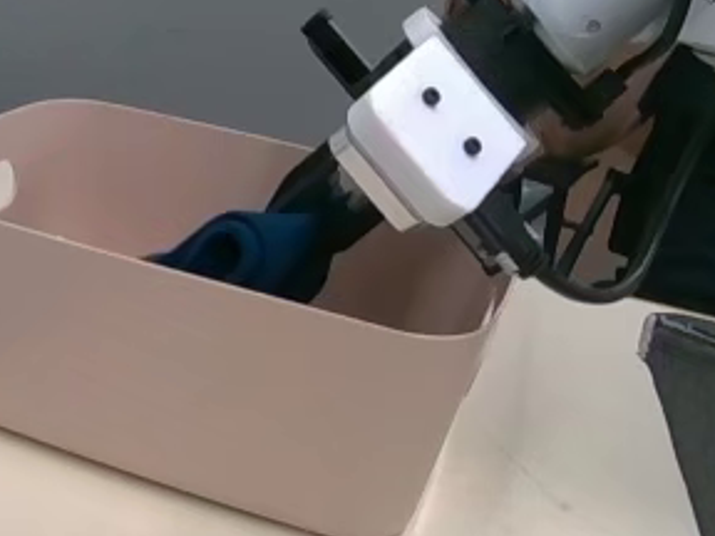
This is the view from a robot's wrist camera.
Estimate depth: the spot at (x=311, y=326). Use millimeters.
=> 312
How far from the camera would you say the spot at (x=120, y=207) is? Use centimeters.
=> 48.4
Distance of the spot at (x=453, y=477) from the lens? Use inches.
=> 16.2
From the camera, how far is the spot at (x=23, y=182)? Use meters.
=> 0.457
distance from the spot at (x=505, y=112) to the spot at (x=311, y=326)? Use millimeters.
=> 88
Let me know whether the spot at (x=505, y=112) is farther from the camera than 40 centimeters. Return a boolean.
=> false
